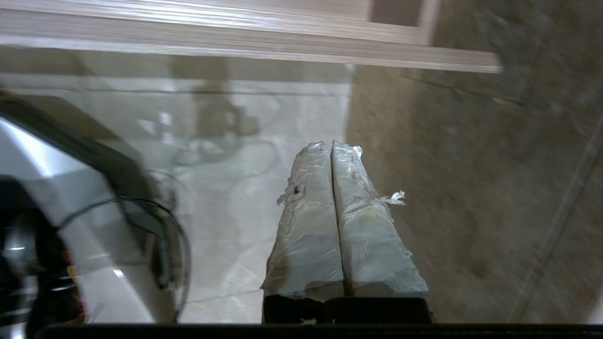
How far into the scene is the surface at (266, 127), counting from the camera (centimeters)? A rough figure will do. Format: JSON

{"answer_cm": 71}

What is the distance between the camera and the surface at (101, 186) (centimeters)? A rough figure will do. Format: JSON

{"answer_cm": 45}

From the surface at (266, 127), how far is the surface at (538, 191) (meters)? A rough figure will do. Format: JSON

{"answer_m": 0.53}

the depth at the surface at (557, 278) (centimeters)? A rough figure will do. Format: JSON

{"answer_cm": 33}

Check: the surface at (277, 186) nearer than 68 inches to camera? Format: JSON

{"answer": true}

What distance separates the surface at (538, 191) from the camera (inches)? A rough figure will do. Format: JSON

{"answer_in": 13}

